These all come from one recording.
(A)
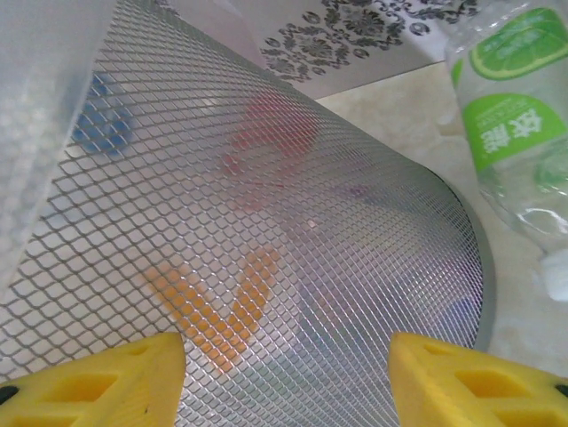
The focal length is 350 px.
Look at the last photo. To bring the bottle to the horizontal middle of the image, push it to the left.
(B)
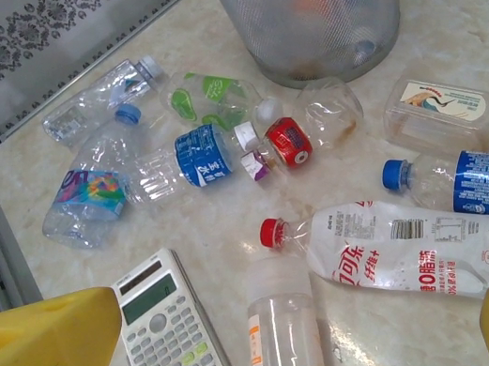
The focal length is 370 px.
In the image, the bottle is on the left.
